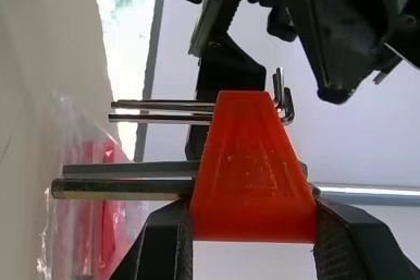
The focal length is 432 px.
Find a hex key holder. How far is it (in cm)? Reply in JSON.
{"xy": [252, 168], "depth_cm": 10.2}
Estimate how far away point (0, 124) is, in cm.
36.3
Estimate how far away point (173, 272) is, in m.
0.067
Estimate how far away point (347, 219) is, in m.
0.078
